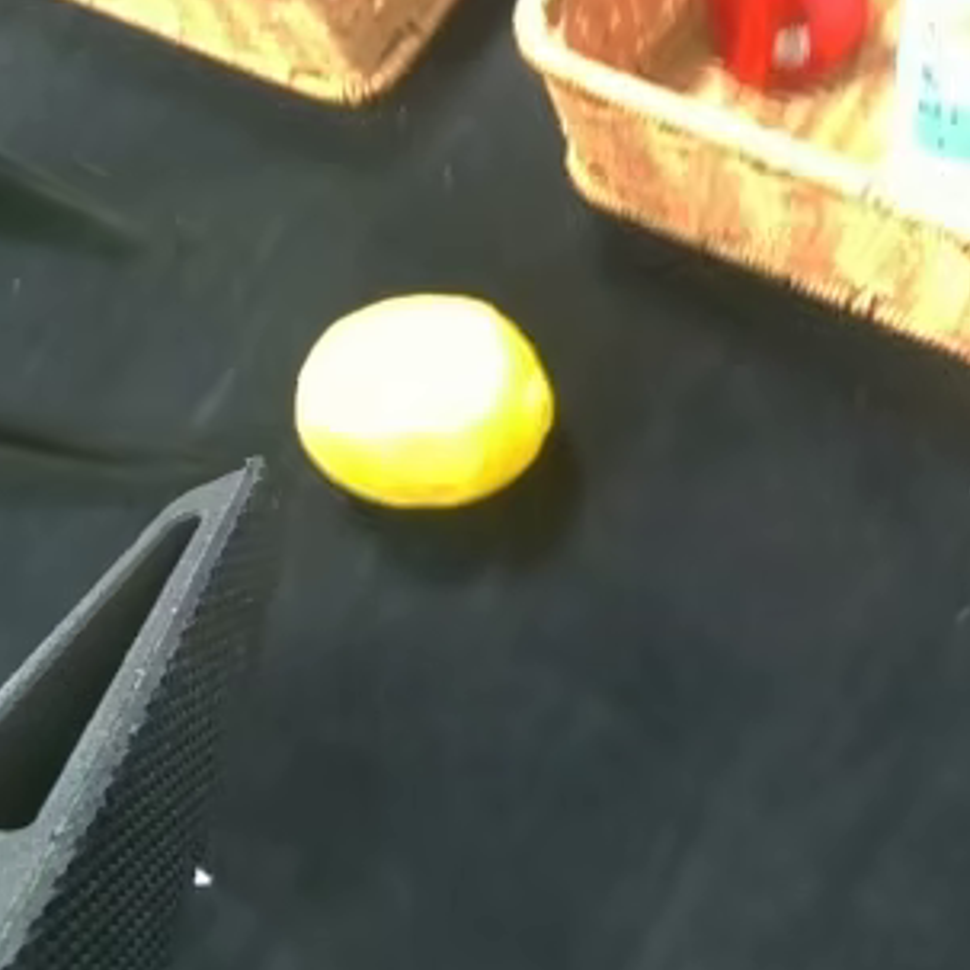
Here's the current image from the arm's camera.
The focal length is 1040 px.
Measured across, the lemon comes to 80mm.
The lemon is at a depth of 311mm.
